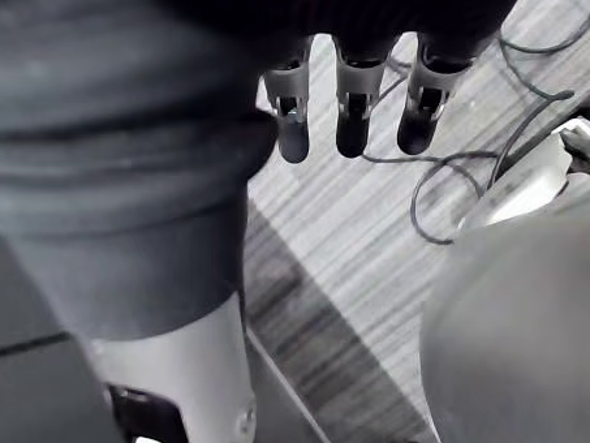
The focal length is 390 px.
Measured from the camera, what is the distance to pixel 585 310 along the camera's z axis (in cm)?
11.9

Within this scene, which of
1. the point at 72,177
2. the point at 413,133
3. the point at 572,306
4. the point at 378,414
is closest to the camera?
the point at 72,177

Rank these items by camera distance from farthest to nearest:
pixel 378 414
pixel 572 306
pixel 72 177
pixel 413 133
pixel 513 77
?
pixel 378 414
pixel 513 77
pixel 413 133
pixel 572 306
pixel 72 177

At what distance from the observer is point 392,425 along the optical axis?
640 millimetres

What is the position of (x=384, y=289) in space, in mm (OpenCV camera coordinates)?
(144, 111, 635)

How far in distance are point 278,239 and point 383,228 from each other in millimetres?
191

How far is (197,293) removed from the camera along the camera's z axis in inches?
2.43

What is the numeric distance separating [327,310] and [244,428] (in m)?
0.615

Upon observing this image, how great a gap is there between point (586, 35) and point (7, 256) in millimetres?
689

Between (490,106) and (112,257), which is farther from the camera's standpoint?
(490,106)

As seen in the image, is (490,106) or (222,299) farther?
(490,106)

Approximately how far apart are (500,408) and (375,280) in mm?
507

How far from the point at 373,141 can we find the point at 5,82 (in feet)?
2.022

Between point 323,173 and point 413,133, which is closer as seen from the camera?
point 413,133

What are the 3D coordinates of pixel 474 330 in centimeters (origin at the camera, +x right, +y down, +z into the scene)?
(7.5, 4.5, 16.1)

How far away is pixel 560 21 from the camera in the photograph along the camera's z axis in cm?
50.8

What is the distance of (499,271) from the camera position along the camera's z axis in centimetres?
16.8

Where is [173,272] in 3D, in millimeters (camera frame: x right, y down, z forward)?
(-17, 7, 58)

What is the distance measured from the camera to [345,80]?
0.471 ft

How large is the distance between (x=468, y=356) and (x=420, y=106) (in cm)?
10.3

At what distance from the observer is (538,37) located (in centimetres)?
52.1

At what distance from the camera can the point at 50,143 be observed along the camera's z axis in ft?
0.154

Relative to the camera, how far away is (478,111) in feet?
1.833
